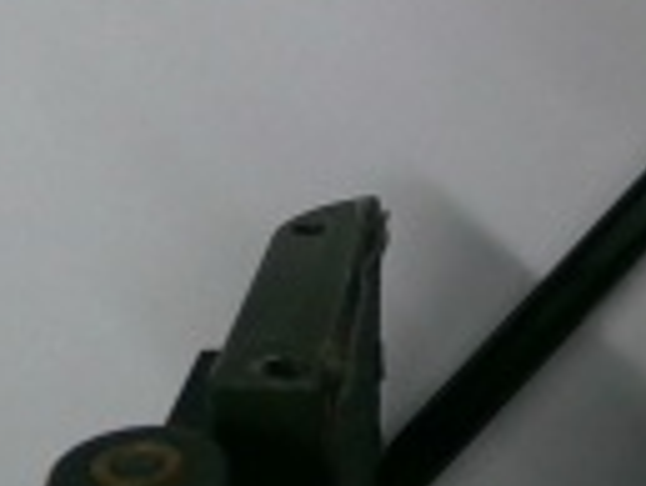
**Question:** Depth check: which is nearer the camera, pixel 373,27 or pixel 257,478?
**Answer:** Pixel 257,478.

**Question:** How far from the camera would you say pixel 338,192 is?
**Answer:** 0.118 metres.

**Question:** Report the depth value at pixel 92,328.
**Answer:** 0.122 metres.

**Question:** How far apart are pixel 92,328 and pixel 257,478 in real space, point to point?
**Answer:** 0.056 metres.

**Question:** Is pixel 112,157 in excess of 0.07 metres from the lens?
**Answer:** Yes.

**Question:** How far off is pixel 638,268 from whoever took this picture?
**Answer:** 0.110 metres.

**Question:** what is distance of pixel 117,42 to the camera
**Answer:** 0.126 metres.

